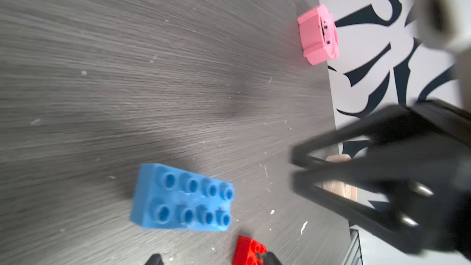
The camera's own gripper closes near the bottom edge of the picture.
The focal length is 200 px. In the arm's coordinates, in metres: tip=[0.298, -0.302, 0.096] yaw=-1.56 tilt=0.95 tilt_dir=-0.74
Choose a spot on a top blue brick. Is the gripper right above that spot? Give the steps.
Top blue brick: at (185, 200)
Spot straight below the gripper: (139, 237)
Offset right in the picture ≈ -0.003 m
Offset up in the picture ≈ 0.028 m
Picture right, in the arm's axes = (cos(yaw), sin(yaw)) = (cos(-1.56), sin(-1.56)) = (0.011, -1.000)
Picture up, in the arm's axes = (-sin(yaw), cos(yaw)) = (1.000, 0.011)
Move = offset right × picture right + offset up × picture up = -0.003 × (0.011, -1.000) + 0.028 × (1.000, 0.011) = (0.028, 0.003) m
New position = tip + move = (0.298, -0.302) + (0.028, 0.003) = (0.326, -0.299) m
Length of the move = √(0.028² + 0.003²) = 0.028 m
Lined up (within 0.02 m)? 0.028 ≥ 0.02, so no
